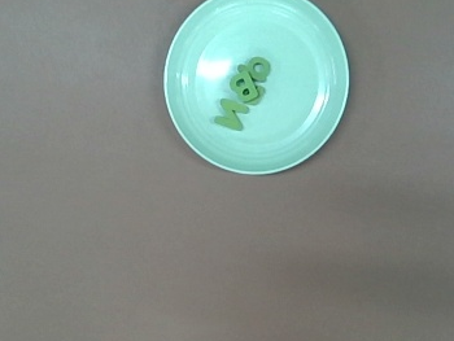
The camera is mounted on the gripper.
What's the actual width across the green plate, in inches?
It measures about 7.9 in.

